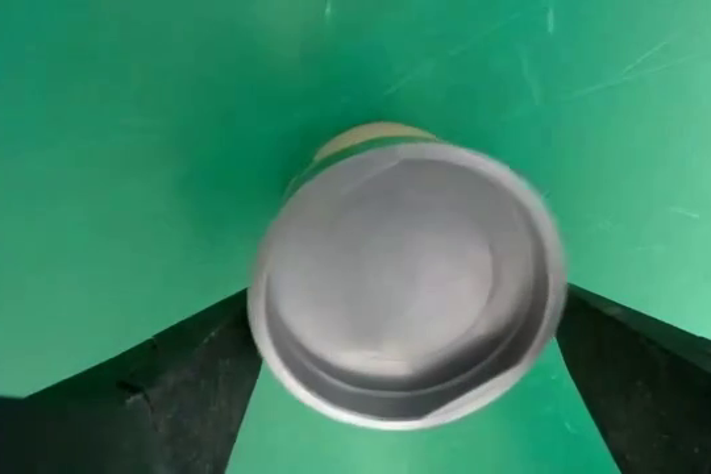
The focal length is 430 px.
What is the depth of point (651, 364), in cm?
7.3
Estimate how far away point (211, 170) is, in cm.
14.1
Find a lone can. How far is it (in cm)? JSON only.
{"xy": [408, 282], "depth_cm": 9.8}
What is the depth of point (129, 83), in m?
0.13
